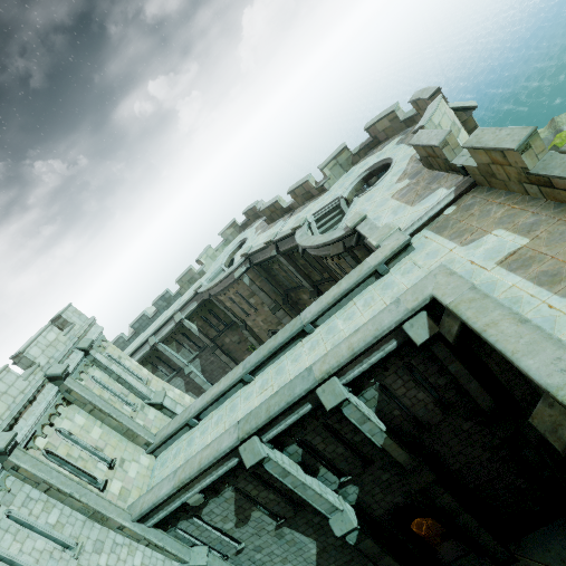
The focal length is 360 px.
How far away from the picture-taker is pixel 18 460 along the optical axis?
33.9 ft

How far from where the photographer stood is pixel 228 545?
1342 centimetres

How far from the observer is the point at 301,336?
13.7m

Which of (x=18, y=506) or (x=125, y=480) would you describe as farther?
(x=125, y=480)

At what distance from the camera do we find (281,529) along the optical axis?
43.7 feet

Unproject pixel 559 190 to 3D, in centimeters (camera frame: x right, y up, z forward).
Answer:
(676, 226, 940)

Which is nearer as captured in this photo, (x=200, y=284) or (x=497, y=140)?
(x=497, y=140)

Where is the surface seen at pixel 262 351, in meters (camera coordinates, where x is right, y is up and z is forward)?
(-0.84, -2.72, 14.07)

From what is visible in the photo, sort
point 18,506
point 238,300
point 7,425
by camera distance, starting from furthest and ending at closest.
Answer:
point 238,300
point 7,425
point 18,506

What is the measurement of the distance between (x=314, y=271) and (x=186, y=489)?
1699 centimetres

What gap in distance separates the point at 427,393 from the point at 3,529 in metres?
13.0

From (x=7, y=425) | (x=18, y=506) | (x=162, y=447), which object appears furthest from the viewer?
(x=162, y=447)

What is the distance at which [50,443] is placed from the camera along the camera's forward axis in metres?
12.1

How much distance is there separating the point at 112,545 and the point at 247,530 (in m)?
4.76

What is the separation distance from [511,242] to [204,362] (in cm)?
2956

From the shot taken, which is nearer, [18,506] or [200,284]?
[18,506]

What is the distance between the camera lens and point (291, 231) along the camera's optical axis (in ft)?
76.5

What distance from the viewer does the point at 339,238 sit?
17.3 metres

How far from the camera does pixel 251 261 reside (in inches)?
1108

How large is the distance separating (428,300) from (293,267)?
16.5 meters

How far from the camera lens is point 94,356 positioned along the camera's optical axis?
632 inches

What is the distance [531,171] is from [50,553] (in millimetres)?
17076

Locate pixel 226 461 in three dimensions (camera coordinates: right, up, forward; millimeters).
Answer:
(-1896, -5872, 11488)
